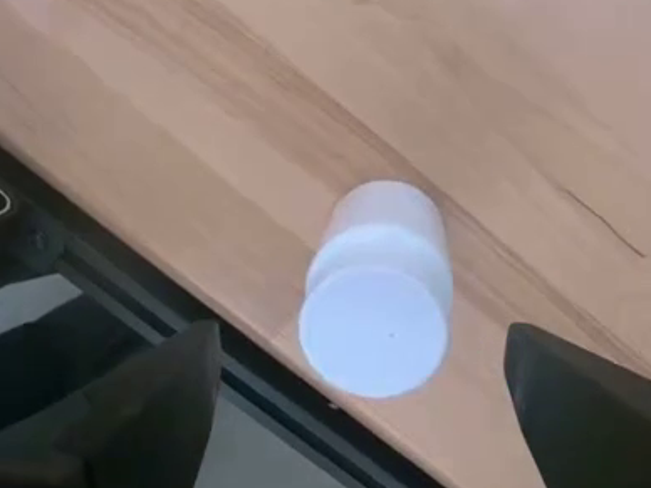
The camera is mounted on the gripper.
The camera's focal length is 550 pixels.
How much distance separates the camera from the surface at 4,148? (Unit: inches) 8.3 in.
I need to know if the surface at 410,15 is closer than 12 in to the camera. Yep.
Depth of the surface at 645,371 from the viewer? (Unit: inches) 3.0 in.
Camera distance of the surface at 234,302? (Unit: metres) 0.214 m.
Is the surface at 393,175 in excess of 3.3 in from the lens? Yep.
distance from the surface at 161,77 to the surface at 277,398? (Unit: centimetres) 13.1 cm.
